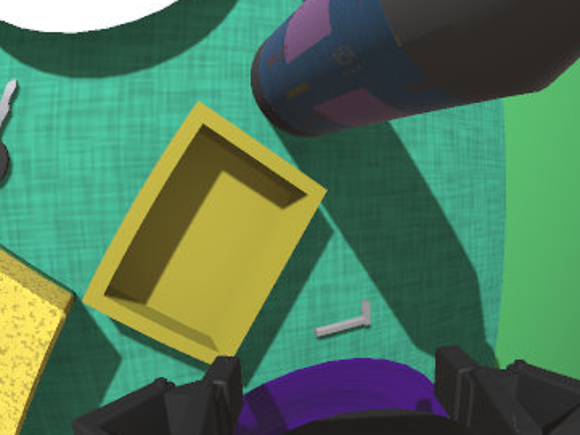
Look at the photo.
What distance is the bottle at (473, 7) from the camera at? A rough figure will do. The depth is 69 millimeters.
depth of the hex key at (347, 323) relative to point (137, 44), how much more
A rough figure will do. It's 52 millimeters farther away.
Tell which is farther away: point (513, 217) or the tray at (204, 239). The more distant is point (513, 217).
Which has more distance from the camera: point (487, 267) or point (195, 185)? I'd go with point (487, 267).
